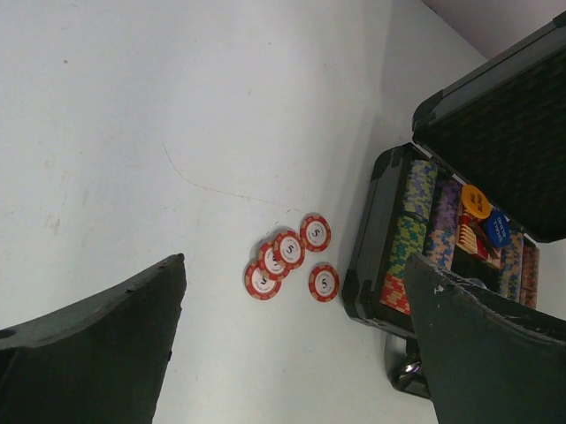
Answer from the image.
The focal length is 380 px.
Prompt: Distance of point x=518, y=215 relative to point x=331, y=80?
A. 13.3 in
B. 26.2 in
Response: A

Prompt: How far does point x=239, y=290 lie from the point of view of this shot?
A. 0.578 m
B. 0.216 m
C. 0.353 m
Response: C

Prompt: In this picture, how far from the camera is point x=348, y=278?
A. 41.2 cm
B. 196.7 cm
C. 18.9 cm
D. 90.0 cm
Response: A

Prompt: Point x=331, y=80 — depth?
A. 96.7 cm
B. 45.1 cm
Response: B

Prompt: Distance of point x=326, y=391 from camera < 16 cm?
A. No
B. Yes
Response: A

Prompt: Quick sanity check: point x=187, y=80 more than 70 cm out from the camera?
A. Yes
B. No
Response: B

